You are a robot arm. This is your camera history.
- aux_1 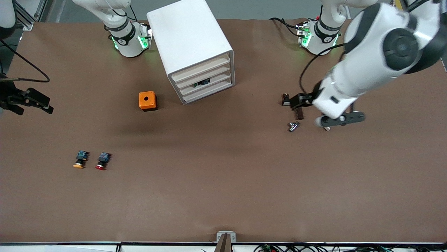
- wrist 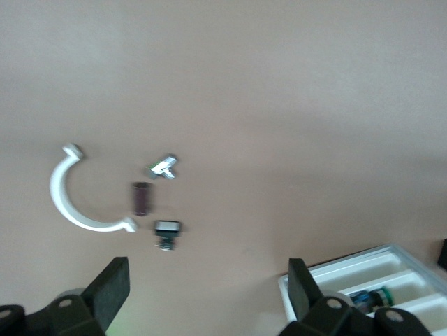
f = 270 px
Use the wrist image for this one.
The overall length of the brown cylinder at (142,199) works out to 6.6 cm.
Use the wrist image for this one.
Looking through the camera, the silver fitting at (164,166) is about 50.7 cm away.
